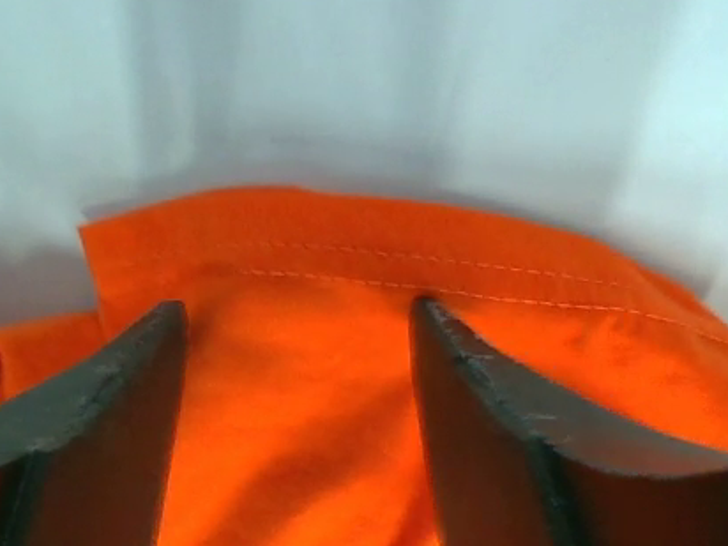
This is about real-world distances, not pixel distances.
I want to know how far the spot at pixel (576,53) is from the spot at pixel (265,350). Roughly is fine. ~9 centimeters
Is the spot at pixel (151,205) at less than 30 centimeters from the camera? yes
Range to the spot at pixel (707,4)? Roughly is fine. ~13 centimeters
